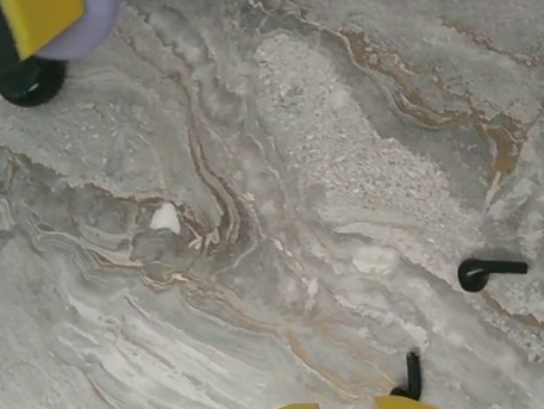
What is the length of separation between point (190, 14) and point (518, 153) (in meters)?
0.223

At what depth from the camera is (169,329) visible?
1.075 feet

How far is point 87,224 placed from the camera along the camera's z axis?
1.207 ft

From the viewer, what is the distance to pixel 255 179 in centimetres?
32.1

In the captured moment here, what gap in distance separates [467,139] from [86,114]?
0.829ft

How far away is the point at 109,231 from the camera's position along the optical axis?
35.9 centimetres

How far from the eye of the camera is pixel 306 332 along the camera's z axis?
291mm

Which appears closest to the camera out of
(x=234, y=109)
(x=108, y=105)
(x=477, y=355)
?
(x=477, y=355)

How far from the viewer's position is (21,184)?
399mm

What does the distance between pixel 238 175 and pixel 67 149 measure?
0.133m

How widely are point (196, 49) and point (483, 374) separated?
0.255 meters

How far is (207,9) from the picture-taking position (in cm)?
35.8

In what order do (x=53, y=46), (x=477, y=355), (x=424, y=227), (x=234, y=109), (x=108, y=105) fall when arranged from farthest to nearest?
(x=108, y=105) → (x=234, y=109) → (x=424, y=227) → (x=477, y=355) → (x=53, y=46)

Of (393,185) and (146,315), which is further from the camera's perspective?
(146,315)

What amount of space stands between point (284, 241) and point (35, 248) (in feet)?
0.593

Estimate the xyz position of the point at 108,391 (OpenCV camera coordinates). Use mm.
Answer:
(-97, 112, 339)

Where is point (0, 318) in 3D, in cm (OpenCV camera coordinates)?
(-17.9, 7.6, 38.5)

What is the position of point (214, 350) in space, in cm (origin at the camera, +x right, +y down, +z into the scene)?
(-3.1, 8.3, 31.3)

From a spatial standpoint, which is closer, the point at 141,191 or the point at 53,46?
the point at 53,46

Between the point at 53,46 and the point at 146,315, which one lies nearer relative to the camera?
the point at 53,46

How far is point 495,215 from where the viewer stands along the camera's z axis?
0.259 meters

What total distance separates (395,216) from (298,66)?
4.22 inches

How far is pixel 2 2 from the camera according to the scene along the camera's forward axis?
19.4 cm
